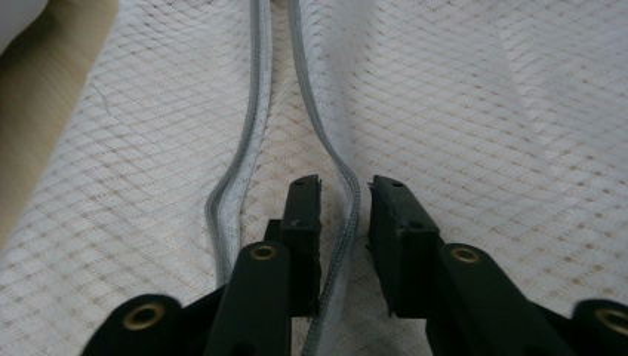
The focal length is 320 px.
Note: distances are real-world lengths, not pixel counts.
Question: How far is the point at (71,132) located from the point at (218,119)? Reply in plain English.
Answer: Somewhere around 7.3 cm.

Question: The point at (572,135) — depth? Reply in plain English.
Answer: 15.8 cm, roughly.

Question: how far away is the point at (218,119) from the camera in this shot
Reply in plain English.
Answer: Estimated at 16.4 cm.

Question: Less than 9 cm between the lens and the point at (624,254)? Write 1 for yes and 0 for no.
Answer: 0

Question: Check whether the distance from the camera to the point at (224,52) exceeds 10 cm. Write 1 for yes and 0 for no.
Answer: 1

Question: Give the depth of the point at (71,132) relative to the camera. Reply in plain English.
Answer: Around 16.0 cm.

Question: Distance, the point at (624,254) to the point at (572,135)? Reply in plain English.
Answer: About 5.8 cm apart.

